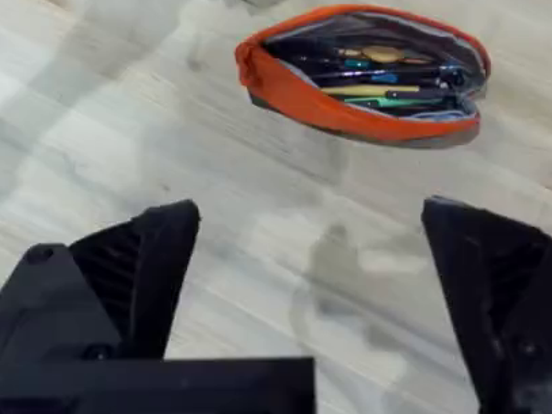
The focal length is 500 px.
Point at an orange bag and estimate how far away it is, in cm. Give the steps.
Pixel: (342, 45)
Edge pixels: (347, 132), (375, 7)
Span in pixels = sqrt((375 - 347)**2 + (132 - 7)**2) = 128 px
Physical span ~ 10.7 cm
Depth = focal length * physical span / span in pixels = 500 * 10.7 / 128 = 41.8 cm
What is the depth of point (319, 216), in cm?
48.9
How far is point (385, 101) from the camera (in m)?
0.459
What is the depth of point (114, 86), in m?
0.523
